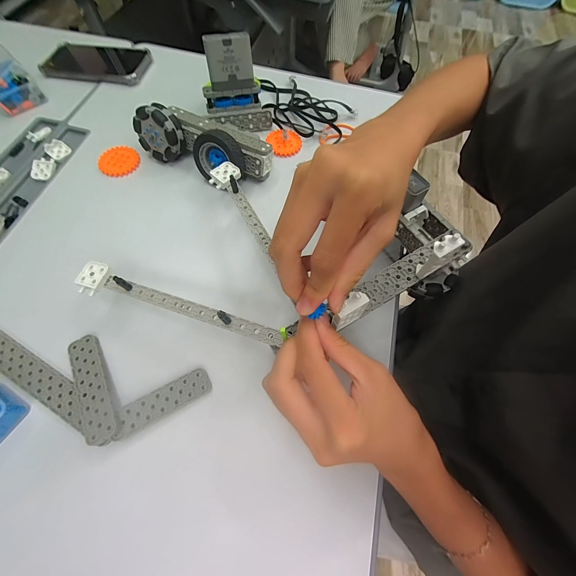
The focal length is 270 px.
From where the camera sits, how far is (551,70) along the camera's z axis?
0.219 meters

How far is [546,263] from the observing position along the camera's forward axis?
0.217 m

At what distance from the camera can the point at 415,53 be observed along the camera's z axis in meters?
1.589

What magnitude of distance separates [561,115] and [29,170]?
1.859 feet

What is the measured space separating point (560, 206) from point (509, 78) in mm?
133

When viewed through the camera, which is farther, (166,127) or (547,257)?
(166,127)

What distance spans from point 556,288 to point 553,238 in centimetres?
3.9

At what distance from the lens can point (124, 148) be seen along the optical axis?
1.192 ft

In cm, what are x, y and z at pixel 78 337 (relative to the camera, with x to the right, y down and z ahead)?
(-20.5, 4.9, 26.5)

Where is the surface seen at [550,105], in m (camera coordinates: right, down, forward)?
(0.213, -0.148, 0.220)

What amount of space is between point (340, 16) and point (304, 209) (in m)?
1.330

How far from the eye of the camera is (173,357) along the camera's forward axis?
0.870 ft

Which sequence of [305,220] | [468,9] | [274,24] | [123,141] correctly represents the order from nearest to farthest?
[305,220]
[123,141]
[274,24]
[468,9]

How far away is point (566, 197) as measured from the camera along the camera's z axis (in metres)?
0.204

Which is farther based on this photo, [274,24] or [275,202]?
[274,24]

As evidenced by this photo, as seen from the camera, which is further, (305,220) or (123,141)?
(123,141)

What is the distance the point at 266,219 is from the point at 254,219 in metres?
0.072

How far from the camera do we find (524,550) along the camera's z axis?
0.673ft

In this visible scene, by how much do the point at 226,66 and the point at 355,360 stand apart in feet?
1.230

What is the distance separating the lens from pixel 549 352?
21.0 cm

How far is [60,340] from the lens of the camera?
0.864 ft

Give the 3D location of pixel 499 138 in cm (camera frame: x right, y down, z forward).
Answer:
(20.4, -14.4, 26.1)

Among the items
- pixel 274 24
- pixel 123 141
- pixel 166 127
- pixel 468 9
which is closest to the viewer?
pixel 166 127
